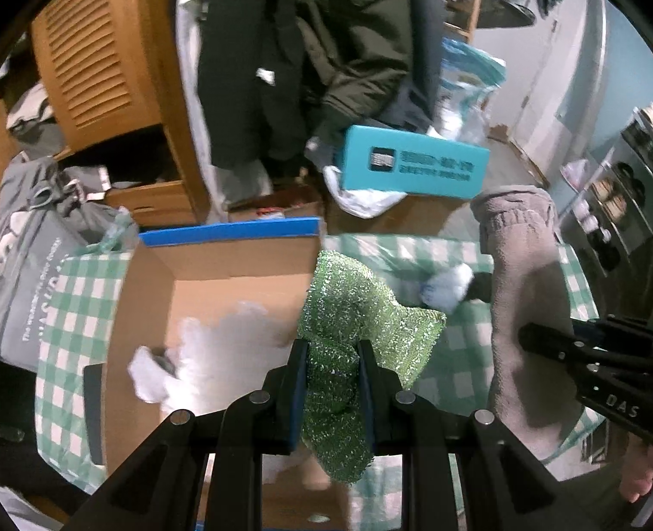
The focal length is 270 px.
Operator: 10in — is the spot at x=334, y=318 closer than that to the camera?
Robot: yes
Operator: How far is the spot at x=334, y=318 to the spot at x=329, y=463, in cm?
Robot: Just about 7.1cm.
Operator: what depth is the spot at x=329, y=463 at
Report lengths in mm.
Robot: The depth is 94mm.
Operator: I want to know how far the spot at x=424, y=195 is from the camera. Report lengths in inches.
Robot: It's roughly 22.2in from the lens.
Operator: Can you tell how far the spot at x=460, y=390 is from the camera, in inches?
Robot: Maybe 11.5in.
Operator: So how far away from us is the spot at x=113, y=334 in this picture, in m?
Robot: Depth: 0.199m.
